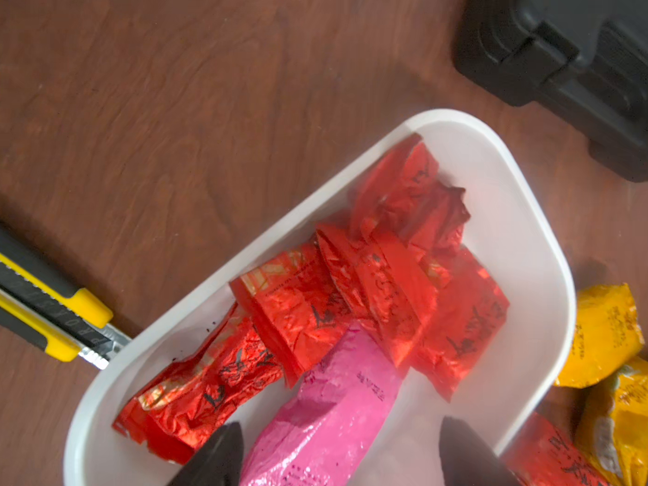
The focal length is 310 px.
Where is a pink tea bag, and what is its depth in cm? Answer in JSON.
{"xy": [309, 451], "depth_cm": 16.3}
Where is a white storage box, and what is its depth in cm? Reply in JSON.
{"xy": [114, 476], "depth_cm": 12.9}
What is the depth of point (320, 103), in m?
0.208
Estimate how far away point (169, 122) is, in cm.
17.9
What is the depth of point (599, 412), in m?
0.253
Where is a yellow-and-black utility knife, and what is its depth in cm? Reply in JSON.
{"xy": [22, 304], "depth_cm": 14.9}
